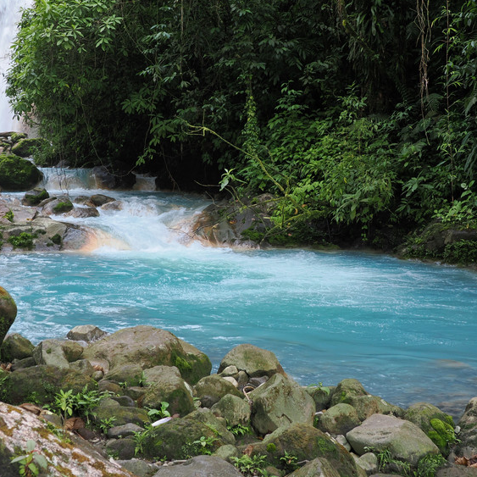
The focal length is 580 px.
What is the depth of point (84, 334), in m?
4.895
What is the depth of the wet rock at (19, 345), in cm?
402.3
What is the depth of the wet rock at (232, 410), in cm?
333.6
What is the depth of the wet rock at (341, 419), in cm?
339.8
